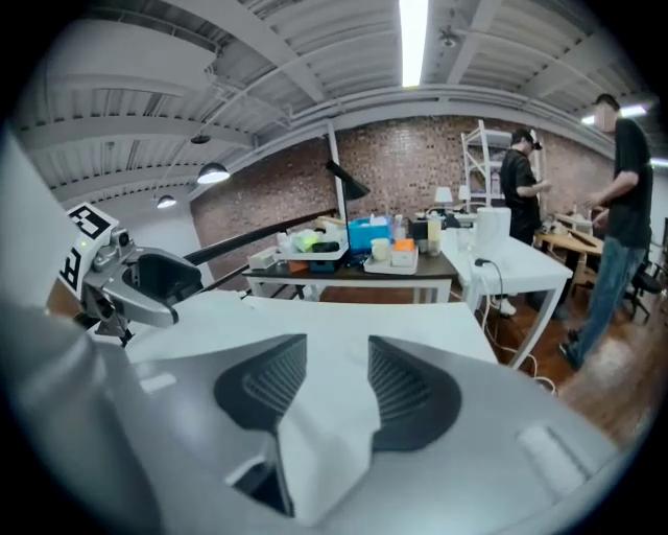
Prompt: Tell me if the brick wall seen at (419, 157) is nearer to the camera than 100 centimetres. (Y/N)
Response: N

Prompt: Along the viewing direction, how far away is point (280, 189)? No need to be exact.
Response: 305 centimetres

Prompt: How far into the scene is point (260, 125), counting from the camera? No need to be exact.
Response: 239 centimetres

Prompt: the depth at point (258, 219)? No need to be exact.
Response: 352 centimetres

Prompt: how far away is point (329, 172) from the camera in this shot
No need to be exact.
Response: 264 centimetres

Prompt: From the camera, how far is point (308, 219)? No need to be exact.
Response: 195 centimetres

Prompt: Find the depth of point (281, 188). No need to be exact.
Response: 303 centimetres

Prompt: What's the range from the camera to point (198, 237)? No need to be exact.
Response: 473 centimetres

